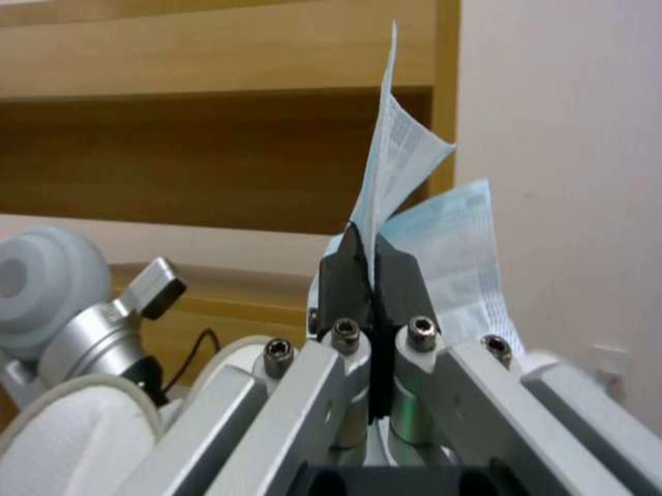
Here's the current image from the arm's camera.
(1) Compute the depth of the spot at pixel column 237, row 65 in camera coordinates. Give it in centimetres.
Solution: roughly 39.4 centimetres
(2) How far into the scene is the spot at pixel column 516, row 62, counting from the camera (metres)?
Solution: roughly 0.909 metres
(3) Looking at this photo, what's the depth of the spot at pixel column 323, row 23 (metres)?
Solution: roughly 0.377 metres
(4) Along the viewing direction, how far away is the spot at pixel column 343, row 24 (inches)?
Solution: roughly 14.6 inches
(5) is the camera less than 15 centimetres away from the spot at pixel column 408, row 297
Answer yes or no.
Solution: yes
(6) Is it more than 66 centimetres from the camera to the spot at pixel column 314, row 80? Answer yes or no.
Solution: no
